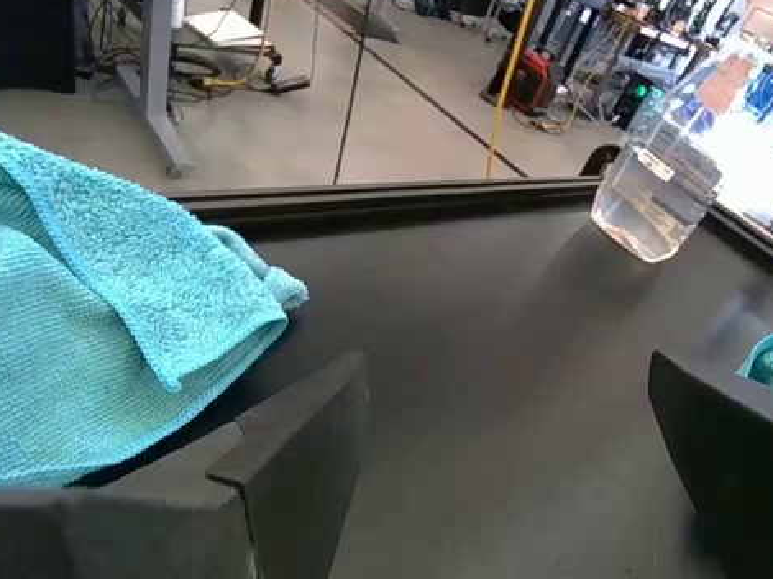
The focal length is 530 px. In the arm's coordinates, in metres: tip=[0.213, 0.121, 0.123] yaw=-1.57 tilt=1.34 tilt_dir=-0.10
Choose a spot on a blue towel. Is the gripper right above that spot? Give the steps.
Blue towel: at (105, 305)
Where the gripper would land: below the picture
Gap right in the picture ≈ -0.119 m
Gap up in the picture ≈ 0.084 m
Picture right, in the arm's axes = (cos(yaw), sin(yaw)) = (cos(-1.57), sin(-1.57)) = (0.001, -1.000)
Picture up, in the arm's axes = (-sin(yaw), cos(yaw)) = (1.000, 0.001)
Move = gap right * picture right + gap up * picture up = -0.119 * (0.001, -1.000) + 0.084 * (1.000, 0.001) = (0.084, 0.119) m
Target = tip + move = (0.213, 0.121) + (0.084, 0.119) = (0.297, 0.240) m
Distance to move = sqrt(0.084^2 + 0.119^2) = 0.146 m
Lined up (within 0.02 m)? 0.146 >= 0.02, so no
